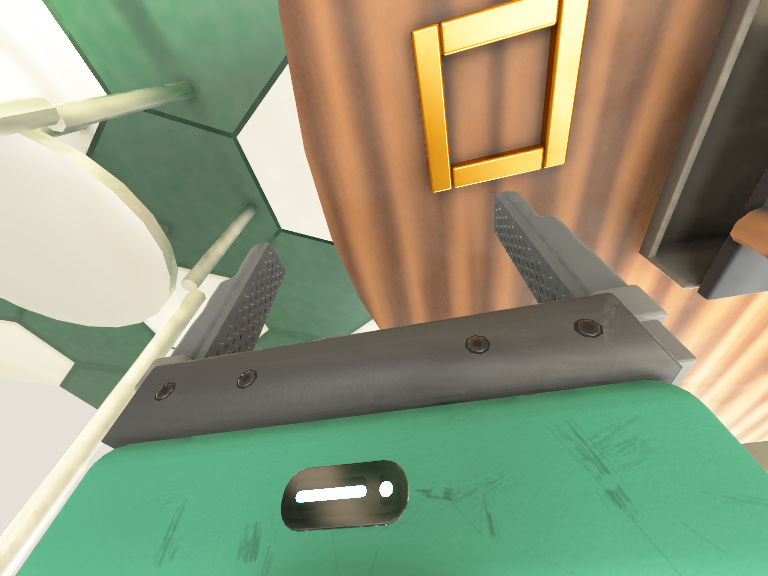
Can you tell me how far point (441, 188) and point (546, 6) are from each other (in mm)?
101

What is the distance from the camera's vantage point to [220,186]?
3.130ft

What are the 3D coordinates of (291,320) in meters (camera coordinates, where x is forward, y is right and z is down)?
(1.339, -0.417, 0.146)

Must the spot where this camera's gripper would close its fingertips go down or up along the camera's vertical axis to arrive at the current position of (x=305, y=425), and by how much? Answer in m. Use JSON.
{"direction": "down", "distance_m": 0.052}

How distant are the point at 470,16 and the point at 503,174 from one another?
0.287 feet

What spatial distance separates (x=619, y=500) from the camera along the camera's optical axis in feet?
0.119

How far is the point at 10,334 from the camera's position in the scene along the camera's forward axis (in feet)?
4.531

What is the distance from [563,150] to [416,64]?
0.108m

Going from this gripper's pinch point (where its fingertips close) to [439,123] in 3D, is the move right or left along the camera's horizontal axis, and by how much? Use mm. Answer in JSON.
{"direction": "right", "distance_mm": 36}

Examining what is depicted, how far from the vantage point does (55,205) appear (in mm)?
498

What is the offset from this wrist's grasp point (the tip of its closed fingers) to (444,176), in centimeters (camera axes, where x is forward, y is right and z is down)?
(5.2, 4.3, -5.0)

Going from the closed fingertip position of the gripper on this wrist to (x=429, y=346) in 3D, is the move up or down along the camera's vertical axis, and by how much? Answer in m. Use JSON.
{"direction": "down", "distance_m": 0.038}

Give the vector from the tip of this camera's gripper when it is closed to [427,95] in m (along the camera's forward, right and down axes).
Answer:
(0.022, 0.027, -0.086)

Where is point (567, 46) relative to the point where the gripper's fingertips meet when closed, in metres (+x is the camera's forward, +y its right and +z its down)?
(0.009, 0.100, -0.103)

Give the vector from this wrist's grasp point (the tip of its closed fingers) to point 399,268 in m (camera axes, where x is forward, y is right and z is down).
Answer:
(0.109, 0.015, 0.009)

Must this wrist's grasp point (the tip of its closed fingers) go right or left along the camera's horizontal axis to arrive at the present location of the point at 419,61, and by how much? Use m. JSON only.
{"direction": "right", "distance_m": 0.021}

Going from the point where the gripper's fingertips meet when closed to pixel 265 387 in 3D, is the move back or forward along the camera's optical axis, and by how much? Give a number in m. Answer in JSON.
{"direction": "back", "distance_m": 0.087}

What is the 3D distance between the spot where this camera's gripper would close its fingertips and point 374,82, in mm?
98

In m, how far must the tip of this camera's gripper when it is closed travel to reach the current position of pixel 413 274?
0.118

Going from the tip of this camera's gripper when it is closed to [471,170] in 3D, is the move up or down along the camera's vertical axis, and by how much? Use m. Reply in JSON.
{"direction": "up", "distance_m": 0.053}
